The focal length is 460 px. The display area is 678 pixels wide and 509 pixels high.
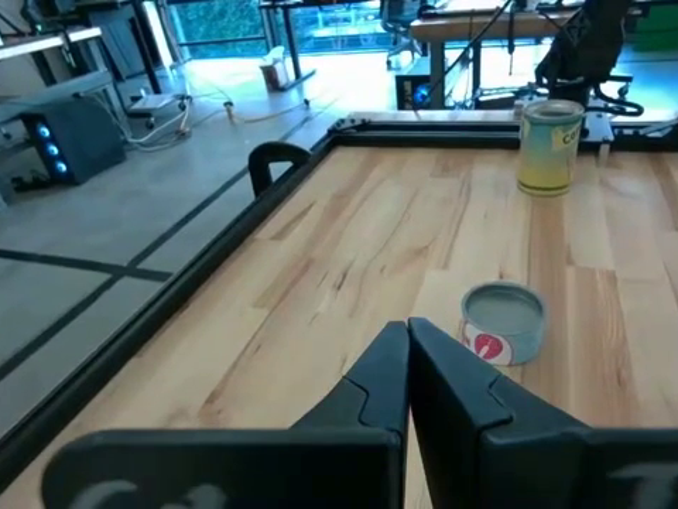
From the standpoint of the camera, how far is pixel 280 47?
170.27 inches

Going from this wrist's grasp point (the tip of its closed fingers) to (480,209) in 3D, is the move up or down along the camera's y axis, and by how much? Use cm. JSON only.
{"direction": "up", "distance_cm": 7.4}

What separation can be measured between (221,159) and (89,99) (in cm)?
92.7

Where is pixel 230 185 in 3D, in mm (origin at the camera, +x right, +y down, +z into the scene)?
(-643, -410, 2783)

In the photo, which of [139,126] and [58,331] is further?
[139,126]

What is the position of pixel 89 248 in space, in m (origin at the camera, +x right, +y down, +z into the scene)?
(-1.255, -0.031, 2.365)

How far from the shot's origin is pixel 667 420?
289 mm

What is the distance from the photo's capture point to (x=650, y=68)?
3.339 meters

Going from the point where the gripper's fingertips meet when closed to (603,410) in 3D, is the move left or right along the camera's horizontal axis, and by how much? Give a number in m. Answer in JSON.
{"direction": "right", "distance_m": 0.166}

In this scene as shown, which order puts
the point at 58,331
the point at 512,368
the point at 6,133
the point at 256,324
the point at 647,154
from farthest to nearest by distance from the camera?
the point at 6,133 > the point at 58,331 > the point at 647,154 > the point at 256,324 > the point at 512,368

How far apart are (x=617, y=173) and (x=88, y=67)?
3888mm

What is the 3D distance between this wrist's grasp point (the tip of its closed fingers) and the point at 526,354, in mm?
271

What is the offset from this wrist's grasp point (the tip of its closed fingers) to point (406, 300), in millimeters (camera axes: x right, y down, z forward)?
(48, 23, 321)

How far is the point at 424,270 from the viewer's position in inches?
18.25

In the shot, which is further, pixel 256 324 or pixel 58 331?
pixel 58 331

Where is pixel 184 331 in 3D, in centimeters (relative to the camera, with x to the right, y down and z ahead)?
(-14.4, 7.2, 43.6)

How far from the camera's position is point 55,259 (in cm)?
231.3

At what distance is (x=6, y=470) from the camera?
327 millimetres

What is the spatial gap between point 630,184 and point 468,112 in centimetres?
35.0

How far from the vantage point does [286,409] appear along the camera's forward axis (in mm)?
344

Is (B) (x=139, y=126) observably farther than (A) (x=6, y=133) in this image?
Yes

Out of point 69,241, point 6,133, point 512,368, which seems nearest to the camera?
point 512,368

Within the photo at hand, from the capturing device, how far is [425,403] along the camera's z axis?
0.276 feet

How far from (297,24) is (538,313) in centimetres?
477.5

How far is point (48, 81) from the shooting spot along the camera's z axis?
3.450m

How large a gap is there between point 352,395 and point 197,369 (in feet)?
1.164

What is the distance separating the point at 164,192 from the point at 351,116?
2248 mm
